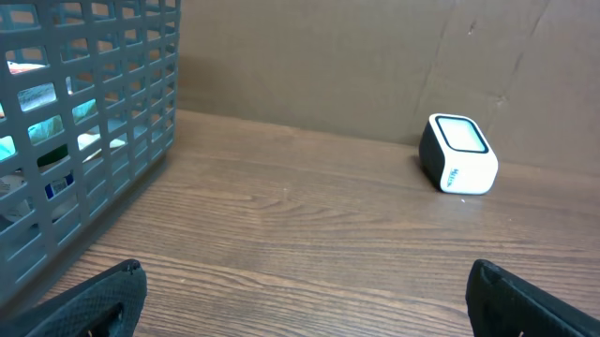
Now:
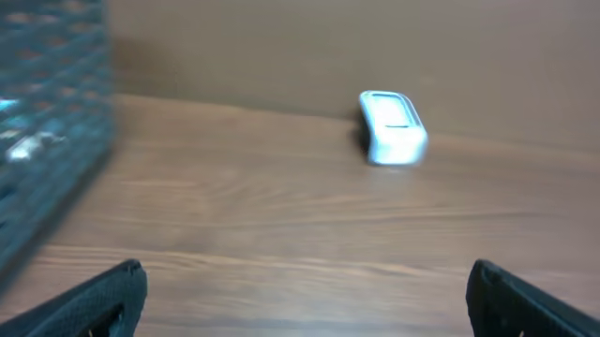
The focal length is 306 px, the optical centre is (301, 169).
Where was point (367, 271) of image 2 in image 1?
[441, 311]
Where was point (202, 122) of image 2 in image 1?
[257, 138]
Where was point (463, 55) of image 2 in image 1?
[543, 78]
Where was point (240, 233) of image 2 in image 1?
[293, 253]
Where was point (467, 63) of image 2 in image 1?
[548, 86]
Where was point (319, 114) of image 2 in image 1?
[375, 138]
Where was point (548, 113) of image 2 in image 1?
out of view
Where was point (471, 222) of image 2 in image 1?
[568, 266]
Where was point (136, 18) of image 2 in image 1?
[203, 38]
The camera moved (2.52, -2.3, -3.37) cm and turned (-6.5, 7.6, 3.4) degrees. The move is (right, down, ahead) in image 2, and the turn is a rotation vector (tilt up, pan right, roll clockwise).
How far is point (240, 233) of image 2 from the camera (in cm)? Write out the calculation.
In image 1: (293, 253)
Lens distortion: small
Corrected for the turn = (293, 253) rotated by (6.5, -7.6, -3.4) degrees = (257, 219)
Disparity in x = 257 - 240 = 17 px
Pixels from centre = 257 - 301 = -44 px
Depth = (focal length * move right - pixels from centre * move ahead) / disparity = (306 * 2.52 - (-44) * (-3.37)) / 17 = (771.12 - 148.28) / 17 = 622.84 / 17 = 36.6 cm
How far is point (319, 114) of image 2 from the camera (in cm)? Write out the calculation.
In image 1: (375, 138)
Lens distortion: small
Corrected for the turn = (375, 138) rotated by (6.5, -7.6, -3.4) degrees = (331, 100)
Disparity in y = 100 - 114 = -14 px
Pixels from centre = 100 - 169 = -69 px
Depth = (focal length * move down - pixels from centre * move ahead) / disparity = (306 * (-2.3) - (-69) * (-3.37)) / (-14) = (-703.8 - 232.53) / (-14) = -936.33 / (-14) = 66.9 cm
